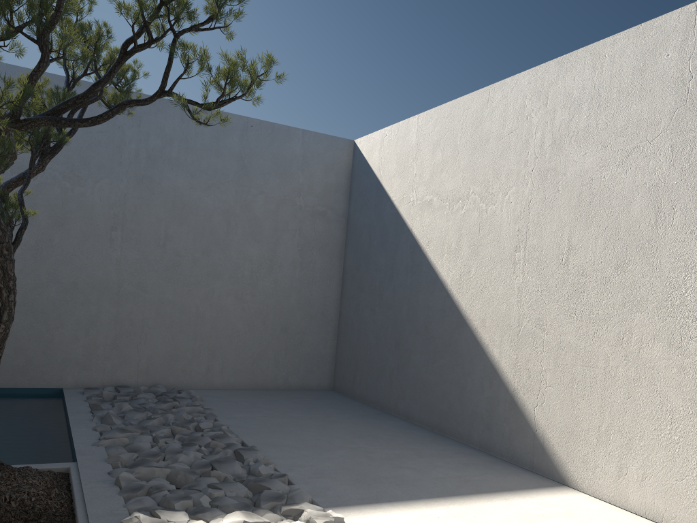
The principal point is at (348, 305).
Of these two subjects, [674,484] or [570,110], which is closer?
[674,484]

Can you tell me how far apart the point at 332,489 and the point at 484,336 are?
1817 millimetres

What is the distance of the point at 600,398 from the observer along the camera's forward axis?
3.53 m

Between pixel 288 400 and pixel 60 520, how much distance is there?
3.23m

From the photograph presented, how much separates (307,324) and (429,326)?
1763mm

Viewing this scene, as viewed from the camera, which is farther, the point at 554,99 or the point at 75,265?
the point at 75,265

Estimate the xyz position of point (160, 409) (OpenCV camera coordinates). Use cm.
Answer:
(-149, 83, 479)

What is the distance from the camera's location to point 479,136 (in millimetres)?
4694

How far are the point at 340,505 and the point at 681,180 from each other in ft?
8.06

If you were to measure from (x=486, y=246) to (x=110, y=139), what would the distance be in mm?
3506

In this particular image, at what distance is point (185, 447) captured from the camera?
3780mm

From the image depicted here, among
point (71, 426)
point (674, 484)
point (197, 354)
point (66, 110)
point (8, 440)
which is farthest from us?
point (197, 354)

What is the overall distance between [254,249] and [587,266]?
3.48 meters

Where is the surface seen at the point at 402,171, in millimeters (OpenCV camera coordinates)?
(509, -1260, 5667)

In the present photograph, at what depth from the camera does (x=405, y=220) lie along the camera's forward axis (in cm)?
557

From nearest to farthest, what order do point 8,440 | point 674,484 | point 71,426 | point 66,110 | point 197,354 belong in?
1. point 66,110
2. point 674,484
3. point 8,440
4. point 71,426
5. point 197,354

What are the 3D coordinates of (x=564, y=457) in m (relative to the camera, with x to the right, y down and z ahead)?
(1.34, 0.94, 3.74)

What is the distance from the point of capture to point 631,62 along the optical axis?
3.50 meters

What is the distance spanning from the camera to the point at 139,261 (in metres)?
5.65

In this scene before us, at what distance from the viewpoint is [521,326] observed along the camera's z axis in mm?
4145

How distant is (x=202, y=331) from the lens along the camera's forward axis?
19.6 feet

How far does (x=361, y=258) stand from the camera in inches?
247

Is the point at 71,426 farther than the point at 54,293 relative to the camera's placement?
No
